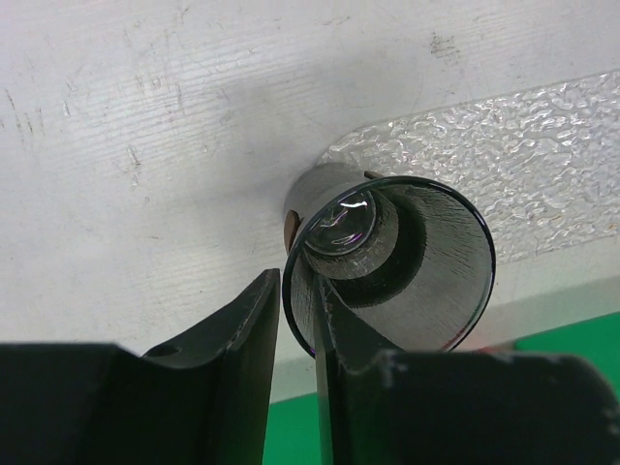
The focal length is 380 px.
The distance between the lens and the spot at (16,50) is 195 mm.
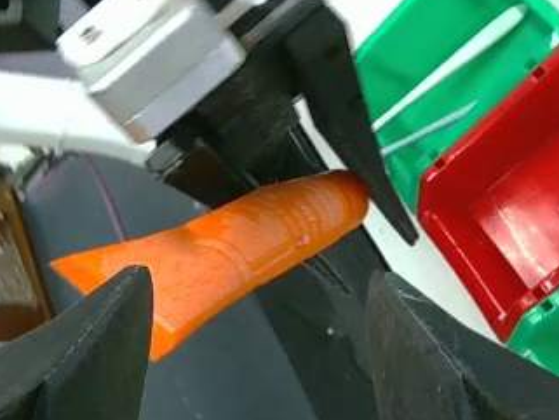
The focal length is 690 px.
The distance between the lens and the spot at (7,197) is 977 mm.
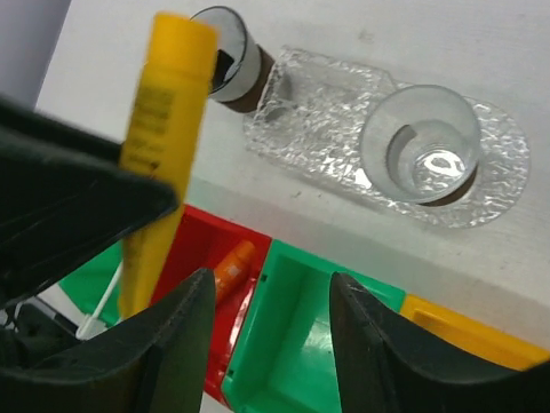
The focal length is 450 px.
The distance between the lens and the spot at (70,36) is 681 mm.
